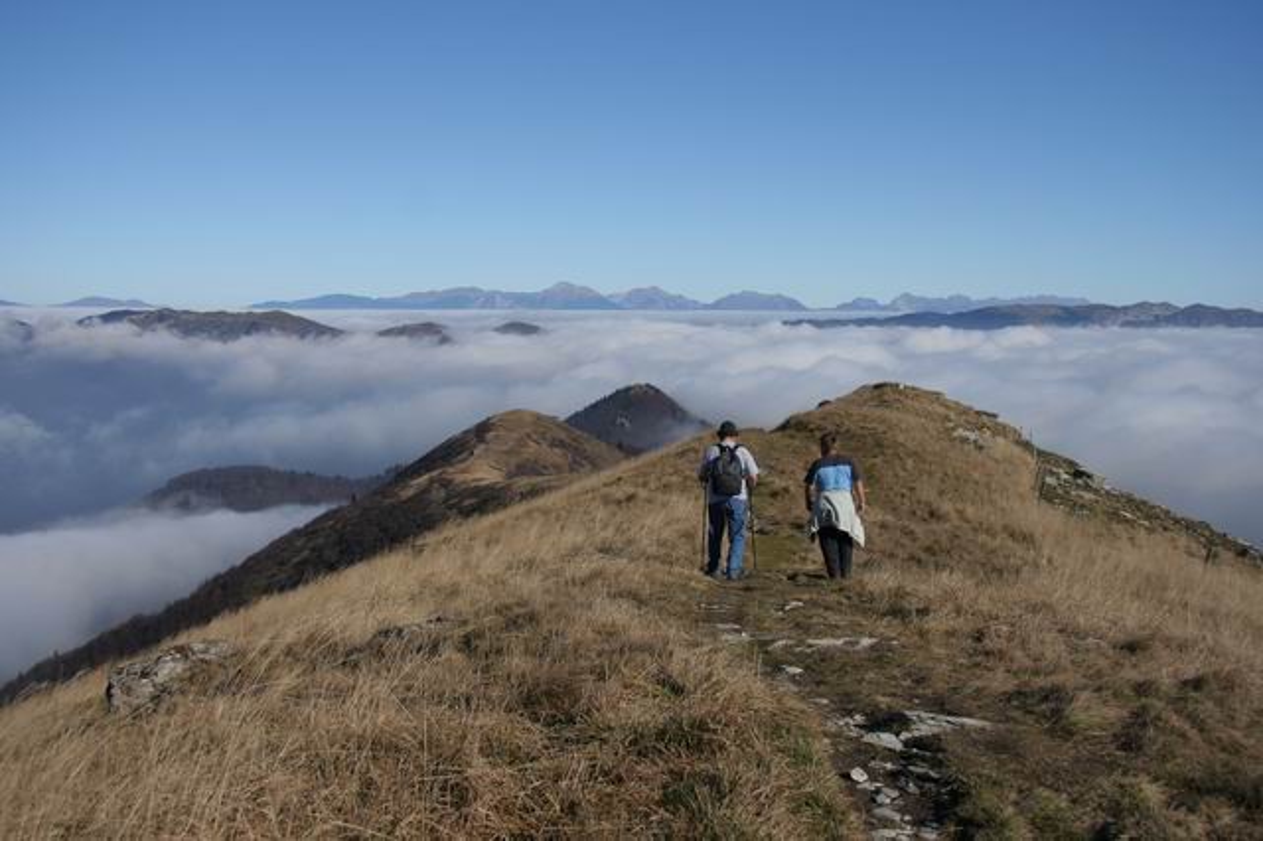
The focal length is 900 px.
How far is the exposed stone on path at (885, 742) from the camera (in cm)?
652.5
